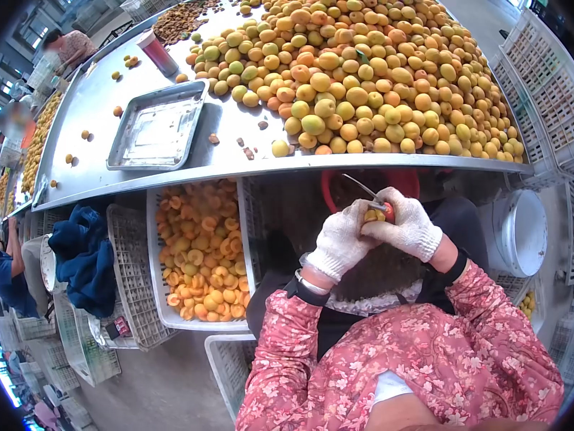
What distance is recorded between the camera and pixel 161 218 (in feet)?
2.221

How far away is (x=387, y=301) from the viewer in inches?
22.44

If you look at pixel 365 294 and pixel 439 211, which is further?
pixel 365 294

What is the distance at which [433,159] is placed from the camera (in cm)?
37.4

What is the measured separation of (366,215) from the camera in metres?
0.316

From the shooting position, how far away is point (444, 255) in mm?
263

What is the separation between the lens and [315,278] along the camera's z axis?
0.320m

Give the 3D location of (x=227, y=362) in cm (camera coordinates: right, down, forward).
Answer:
(-20.2, 49.1, 59.6)

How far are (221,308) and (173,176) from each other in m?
0.402

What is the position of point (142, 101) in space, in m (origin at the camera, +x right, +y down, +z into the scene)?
(-0.460, -0.361, 0.516)

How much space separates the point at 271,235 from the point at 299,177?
25.2 centimetres

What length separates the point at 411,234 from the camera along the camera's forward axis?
0.902ft

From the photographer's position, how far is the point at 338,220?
31.3cm

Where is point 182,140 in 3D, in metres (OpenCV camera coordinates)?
(-0.270, -0.191, 0.498)

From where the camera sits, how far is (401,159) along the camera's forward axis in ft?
1.282

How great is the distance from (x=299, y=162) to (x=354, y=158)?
0.111 meters

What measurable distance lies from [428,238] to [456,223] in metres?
0.174

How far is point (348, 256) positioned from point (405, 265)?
607mm

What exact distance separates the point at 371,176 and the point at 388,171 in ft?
0.209
